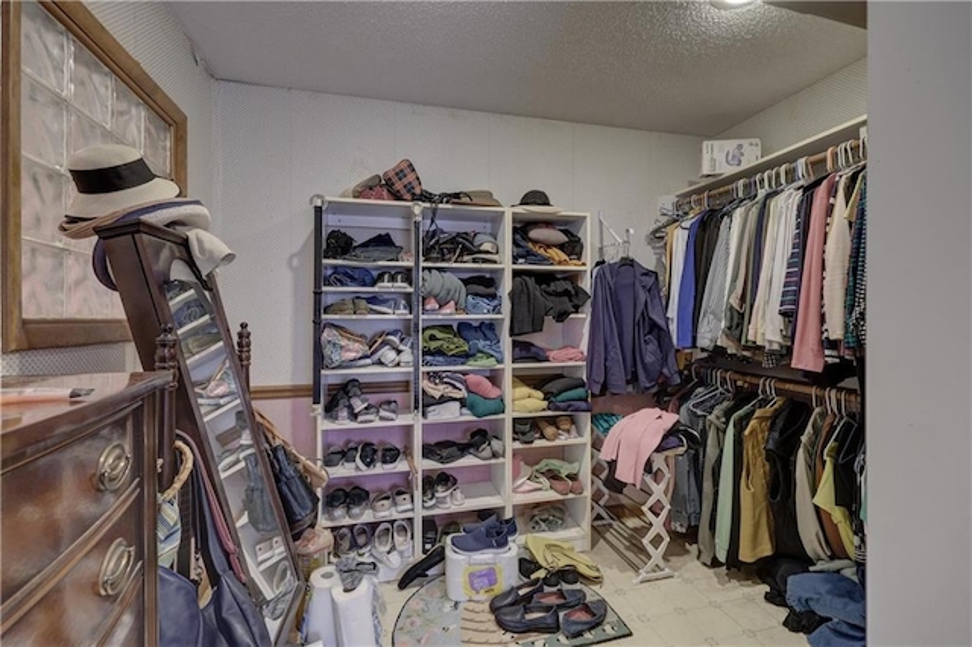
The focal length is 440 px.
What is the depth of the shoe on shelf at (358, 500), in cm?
220.5
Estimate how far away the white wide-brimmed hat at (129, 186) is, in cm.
100.6
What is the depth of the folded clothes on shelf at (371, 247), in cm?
223.4
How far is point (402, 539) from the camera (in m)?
2.205
